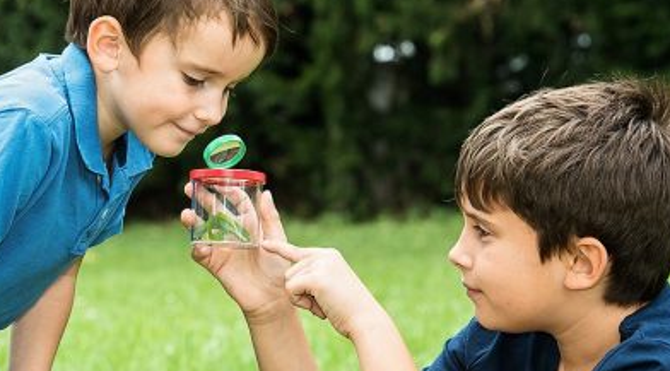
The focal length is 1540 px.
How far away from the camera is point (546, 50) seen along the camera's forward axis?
1220 cm

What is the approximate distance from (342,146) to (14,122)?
32.8ft

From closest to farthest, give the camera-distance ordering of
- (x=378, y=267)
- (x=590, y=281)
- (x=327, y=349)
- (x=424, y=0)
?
(x=590, y=281) < (x=327, y=349) < (x=378, y=267) < (x=424, y=0)

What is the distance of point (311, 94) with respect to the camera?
492 inches

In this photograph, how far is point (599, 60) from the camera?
467 inches

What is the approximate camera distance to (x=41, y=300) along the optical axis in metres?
2.88

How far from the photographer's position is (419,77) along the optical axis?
42.0ft

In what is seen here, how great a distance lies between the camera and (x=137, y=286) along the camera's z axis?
851 centimetres

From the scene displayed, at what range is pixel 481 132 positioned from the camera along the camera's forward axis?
8.22 feet

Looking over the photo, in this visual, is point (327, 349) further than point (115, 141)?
Yes

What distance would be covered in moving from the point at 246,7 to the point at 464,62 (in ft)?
32.2

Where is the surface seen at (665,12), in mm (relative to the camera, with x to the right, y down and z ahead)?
(2423, -1266, 11421)

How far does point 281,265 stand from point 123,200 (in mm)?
307

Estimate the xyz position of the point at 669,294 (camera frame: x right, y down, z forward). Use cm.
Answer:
(54, 18, 252)

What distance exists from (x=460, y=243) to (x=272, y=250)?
0.32 metres

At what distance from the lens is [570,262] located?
95.9 inches

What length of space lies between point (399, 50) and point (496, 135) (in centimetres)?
1009

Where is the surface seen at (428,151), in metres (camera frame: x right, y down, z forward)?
(0.76, -0.28, 12.64)

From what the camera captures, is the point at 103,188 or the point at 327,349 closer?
the point at 103,188

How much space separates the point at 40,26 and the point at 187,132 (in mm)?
10451

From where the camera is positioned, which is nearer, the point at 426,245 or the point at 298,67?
the point at 426,245

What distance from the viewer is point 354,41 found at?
1217 centimetres

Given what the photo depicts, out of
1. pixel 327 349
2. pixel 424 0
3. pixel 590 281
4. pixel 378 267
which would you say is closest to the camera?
pixel 590 281
